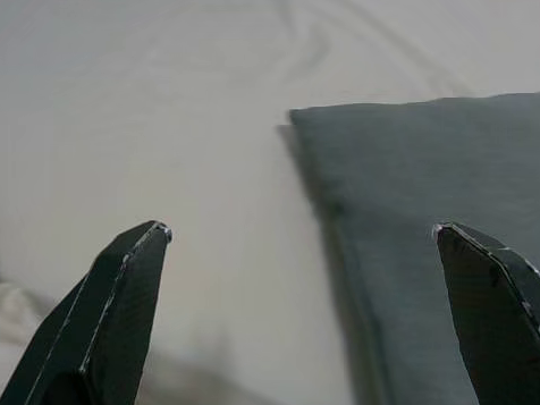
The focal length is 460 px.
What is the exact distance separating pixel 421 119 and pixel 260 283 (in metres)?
0.203

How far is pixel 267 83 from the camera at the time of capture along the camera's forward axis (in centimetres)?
54.7

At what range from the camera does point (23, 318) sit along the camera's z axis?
36.8 centimetres

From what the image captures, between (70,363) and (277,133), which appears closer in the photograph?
(70,363)

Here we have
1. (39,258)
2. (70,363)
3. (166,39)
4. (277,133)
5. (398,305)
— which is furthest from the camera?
(166,39)

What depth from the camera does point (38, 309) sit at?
389 millimetres

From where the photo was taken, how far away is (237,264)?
1.368ft

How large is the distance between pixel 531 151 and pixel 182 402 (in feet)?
1.161

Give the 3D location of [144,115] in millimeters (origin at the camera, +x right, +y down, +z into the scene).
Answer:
(-139, -97, 511)

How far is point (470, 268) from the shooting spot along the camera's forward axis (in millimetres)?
95

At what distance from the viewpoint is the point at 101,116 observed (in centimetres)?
50.8

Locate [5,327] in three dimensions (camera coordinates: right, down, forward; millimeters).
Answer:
(-191, 90, 338)

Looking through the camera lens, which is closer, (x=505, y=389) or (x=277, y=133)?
(x=505, y=389)

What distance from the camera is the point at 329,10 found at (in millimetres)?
646

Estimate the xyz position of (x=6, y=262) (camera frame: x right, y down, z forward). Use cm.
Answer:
(-23.1, 5.2, 40.9)

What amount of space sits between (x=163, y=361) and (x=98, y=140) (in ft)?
0.795

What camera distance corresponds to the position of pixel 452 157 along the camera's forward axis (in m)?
0.371

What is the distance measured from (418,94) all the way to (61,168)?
40.9 centimetres

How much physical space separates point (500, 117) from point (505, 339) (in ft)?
1.229

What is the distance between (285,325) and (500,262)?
32.0cm

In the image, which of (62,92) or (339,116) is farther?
(62,92)

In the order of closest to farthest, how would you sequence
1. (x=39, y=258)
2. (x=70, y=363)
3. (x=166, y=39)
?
(x=70, y=363) < (x=39, y=258) < (x=166, y=39)

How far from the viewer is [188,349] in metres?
0.381
